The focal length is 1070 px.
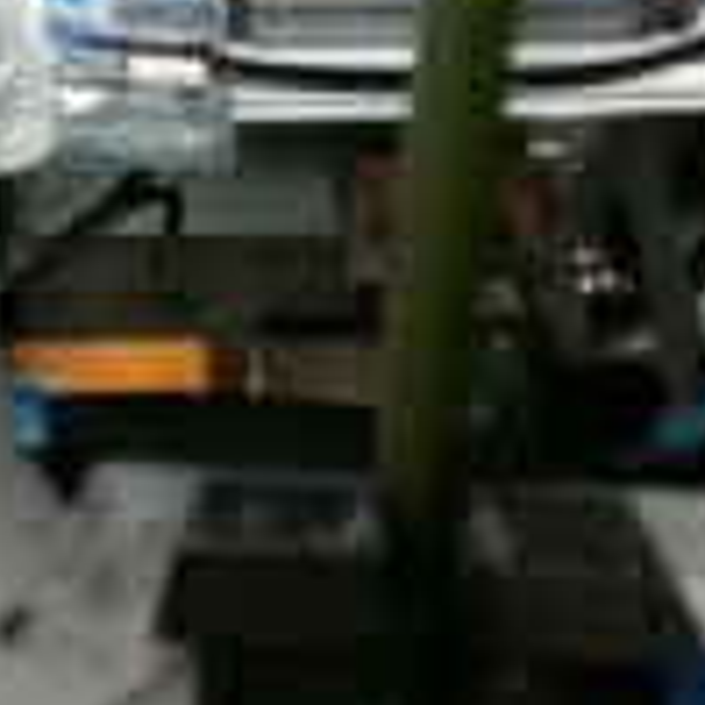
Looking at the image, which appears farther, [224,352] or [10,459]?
[224,352]

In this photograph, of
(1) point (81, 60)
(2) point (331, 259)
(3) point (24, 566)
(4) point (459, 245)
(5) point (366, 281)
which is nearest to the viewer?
(4) point (459, 245)

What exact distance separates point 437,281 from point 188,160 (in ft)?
1.696

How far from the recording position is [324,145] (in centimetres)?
160.2

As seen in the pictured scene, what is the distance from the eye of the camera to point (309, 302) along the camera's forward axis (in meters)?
2.108

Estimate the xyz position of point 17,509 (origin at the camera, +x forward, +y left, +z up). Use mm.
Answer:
(262, 81, -38)

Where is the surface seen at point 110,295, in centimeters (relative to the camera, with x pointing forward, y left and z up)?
(206.3, 45.9, 10.7)

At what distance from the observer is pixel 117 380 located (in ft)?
7.072

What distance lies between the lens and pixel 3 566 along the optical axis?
9.65 inches

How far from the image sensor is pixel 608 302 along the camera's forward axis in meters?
1.921

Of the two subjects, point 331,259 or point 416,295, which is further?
point 331,259

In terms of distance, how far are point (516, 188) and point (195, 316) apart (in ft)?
2.589

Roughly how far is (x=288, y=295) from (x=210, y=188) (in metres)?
0.490

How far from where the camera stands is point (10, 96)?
16.74 inches

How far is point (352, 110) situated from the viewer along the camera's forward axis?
579 mm

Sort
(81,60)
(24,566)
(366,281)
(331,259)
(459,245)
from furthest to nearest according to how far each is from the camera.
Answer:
1. (331,259)
2. (366,281)
3. (81,60)
4. (24,566)
5. (459,245)

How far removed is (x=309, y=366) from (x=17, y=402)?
1.165 m

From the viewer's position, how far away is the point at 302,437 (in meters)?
0.988

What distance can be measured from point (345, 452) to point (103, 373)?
1259mm

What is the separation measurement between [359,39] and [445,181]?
52.5 cm

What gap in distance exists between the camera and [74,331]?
2114 millimetres

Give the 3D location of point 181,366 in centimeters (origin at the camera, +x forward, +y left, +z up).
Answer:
(214.8, 34.0, -2.9)
